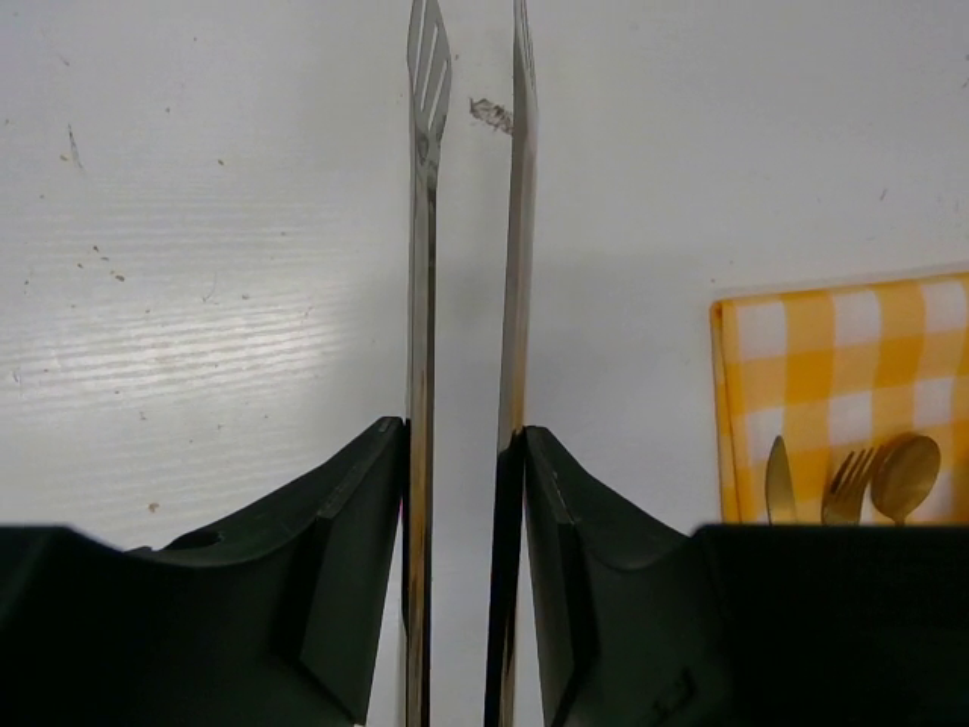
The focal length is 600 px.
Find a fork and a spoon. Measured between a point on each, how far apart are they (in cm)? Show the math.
Fork: pixel (842, 500), depth: about 30.2 cm
Spoon: pixel (906, 476), depth: about 30.0 cm
Gap in the image plane: about 3.4 cm
Depth gap = 30.2 - 30.0 = 0.2 cm
Distance = sqrt(gap in the image plane^2 + depth gap^2) = sqrt(3.4^2 + 0.2^2) = 3.4 cm
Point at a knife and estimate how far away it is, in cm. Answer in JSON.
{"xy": [778, 488], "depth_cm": 29.6}
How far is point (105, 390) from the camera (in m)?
0.238
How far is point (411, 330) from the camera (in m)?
0.262
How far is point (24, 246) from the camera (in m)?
0.230
